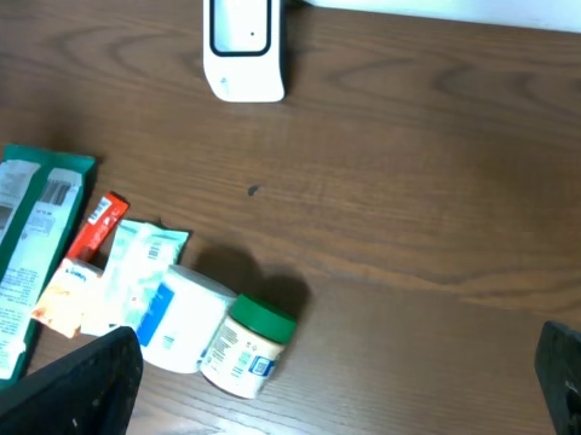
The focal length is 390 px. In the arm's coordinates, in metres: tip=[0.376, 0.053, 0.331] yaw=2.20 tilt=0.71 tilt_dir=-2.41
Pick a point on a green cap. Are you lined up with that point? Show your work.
Green cap: pixel (253, 313)
Where the gripper would land if lowered vertically: (360, 335)
Offset right in the picture ≈ -0.099 m
Offset up in the picture ≈ 0.020 m
Picture right, in the arm's axes = (cos(yaw), sin(yaw)) = (cos(2.20), sin(2.20)) = (-0.589, 0.808)
Picture up, in the arm's axes = (-sin(yaw), cos(yaw)) = (-0.808, -0.589)
Move = offset right × picture right + offset up × picture up = -0.099 × (-0.589, 0.808) + 0.020 × (-0.808, -0.589) = (0.042, -0.092) m
Goal = tip + move = (0.376, 0.053) + (0.042, -0.092) = (0.418, -0.039) m
Distance to move = √(0.042² + (-0.092)²) = 0.101 m
Lined up (within 0.02 m)? 0.101 ≥ 0.02, so no
